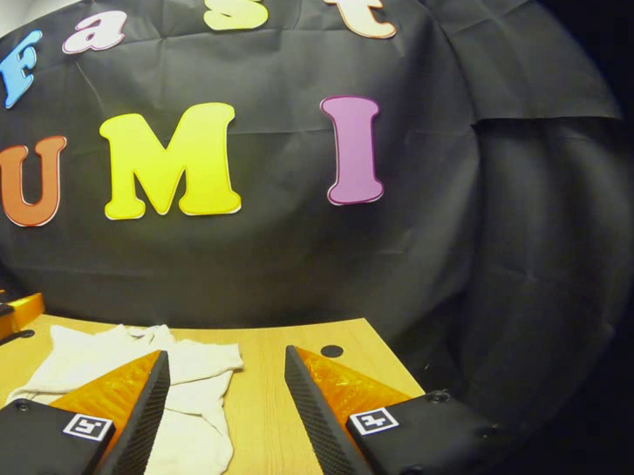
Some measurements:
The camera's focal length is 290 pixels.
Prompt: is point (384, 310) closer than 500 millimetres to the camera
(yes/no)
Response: No.

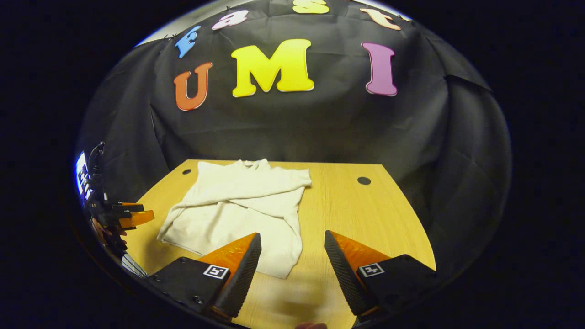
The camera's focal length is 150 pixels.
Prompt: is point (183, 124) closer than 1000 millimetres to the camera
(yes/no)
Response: Yes.

